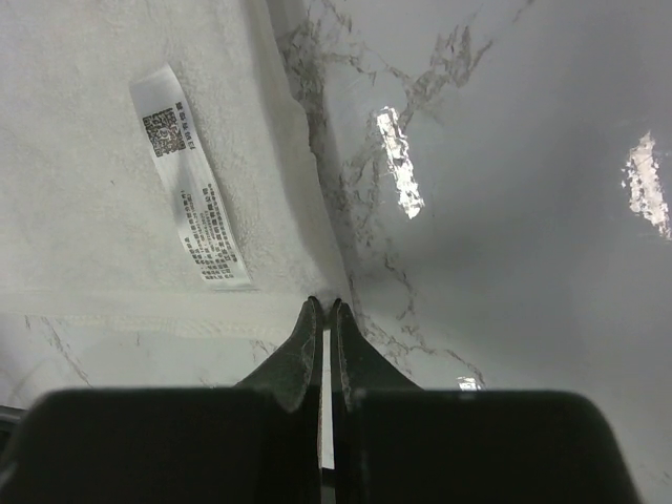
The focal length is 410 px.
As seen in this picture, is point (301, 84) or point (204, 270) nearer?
point (301, 84)

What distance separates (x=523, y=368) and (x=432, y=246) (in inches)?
1.98

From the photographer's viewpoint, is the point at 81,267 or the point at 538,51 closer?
the point at 538,51

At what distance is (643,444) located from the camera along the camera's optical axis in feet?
0.409

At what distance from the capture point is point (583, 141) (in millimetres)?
102

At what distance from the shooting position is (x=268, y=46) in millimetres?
130

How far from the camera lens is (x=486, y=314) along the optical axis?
133 millimetres

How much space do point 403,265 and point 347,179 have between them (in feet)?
0.115

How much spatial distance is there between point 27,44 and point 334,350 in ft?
0.639

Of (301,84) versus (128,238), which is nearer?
(301,84)

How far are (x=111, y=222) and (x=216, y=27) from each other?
11.4 centimetres

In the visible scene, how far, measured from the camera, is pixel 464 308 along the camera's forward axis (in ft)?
0.446

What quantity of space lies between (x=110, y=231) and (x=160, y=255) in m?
0.034

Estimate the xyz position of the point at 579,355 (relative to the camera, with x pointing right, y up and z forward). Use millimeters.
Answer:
(74, -31, 124)

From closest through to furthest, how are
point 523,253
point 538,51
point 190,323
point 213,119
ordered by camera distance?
1. point 538,51
2. point 523,253
3. point 213,119
4. point 190,323

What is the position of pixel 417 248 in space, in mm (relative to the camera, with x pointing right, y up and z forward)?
(27, 2, 136)

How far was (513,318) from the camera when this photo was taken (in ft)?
0.423

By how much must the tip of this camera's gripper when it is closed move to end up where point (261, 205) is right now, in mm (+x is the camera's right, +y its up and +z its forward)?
(-24, 38, 1)

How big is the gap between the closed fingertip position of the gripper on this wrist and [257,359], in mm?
69

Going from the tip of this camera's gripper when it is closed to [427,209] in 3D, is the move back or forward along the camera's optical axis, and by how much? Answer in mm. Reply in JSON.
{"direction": "back", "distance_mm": 20}

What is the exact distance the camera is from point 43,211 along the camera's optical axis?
226 mm

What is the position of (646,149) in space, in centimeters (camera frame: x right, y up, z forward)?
(7.4, 2.5, 9.7)

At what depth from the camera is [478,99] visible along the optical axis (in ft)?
0.361

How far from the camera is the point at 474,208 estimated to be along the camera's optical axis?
122 mm

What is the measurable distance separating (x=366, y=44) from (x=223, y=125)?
0.057 metres

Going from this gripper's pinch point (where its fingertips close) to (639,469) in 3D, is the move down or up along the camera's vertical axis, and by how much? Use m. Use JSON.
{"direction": "down", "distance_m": 0.048}

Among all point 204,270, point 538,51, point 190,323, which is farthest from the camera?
point 190,323
